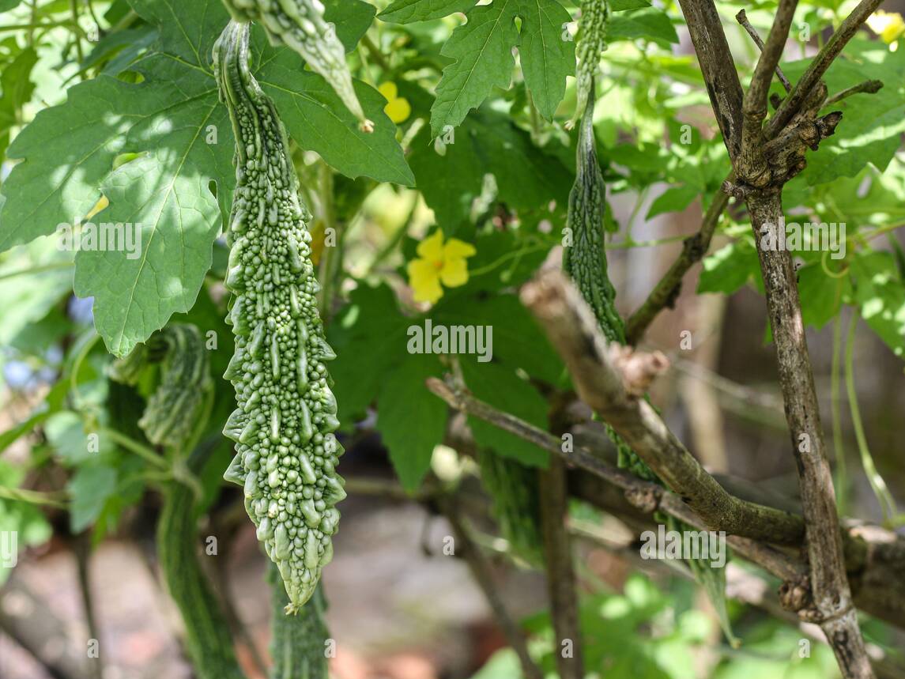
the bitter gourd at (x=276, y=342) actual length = 24.0 centimeters.
